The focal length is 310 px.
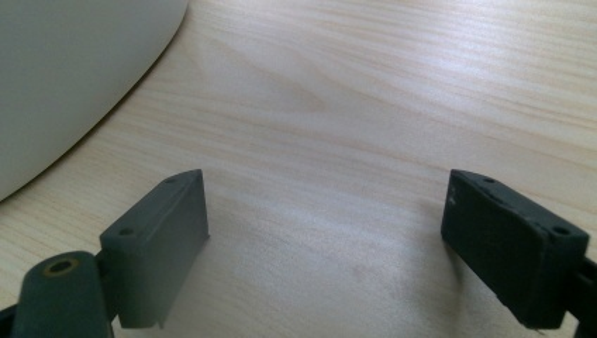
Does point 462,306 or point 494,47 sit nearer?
point 462,306

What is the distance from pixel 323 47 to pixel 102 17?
0.094 meters

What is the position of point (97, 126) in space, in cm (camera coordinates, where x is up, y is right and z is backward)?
(1.9, -8.7, -13.2)

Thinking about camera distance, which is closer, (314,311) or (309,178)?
(314,311)

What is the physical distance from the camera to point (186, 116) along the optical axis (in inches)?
5.18

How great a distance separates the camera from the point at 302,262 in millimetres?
103

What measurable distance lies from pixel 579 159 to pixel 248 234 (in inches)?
5.18

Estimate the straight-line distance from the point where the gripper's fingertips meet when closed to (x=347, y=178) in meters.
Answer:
0.011

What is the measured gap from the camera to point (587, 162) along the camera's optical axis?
0.119 meters

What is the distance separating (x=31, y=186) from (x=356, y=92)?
138 millimetres

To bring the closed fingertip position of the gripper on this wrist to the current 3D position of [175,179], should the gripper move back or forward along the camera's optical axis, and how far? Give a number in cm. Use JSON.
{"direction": "back", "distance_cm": 2.8}

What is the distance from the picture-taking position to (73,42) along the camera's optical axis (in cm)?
11.2

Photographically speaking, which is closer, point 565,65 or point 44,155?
point 44,155

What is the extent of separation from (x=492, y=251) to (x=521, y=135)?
7.7cm

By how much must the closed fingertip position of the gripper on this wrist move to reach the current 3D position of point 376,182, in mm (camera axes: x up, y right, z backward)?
(1, 21, -4)

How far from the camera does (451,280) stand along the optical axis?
0.100 meters

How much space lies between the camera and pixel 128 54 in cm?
13.4

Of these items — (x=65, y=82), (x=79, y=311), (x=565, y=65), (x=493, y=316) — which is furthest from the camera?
(x=565, y=65)

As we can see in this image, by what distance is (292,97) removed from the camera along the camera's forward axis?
135 mm

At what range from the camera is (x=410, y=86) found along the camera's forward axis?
0.455 feet

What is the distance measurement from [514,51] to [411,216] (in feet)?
0.350

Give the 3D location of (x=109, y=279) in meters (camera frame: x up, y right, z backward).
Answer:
(-0.022, -0.037, -0.059)

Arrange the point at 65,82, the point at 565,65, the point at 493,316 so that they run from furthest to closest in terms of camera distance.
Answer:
the point at 565,65 → the point at 65,82 → the point at 493,316

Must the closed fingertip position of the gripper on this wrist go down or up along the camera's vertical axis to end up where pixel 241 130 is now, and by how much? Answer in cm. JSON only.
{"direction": "up", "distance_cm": 2.3}

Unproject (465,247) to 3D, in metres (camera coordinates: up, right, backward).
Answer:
(-0.021, 0.045, -0.083)

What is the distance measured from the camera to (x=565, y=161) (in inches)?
4.70

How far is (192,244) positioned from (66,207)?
0.214 ft
